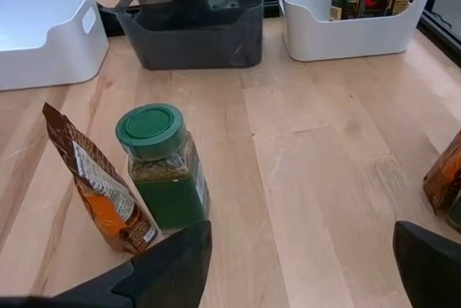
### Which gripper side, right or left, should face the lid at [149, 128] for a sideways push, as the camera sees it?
left

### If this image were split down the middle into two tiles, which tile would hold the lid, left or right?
left

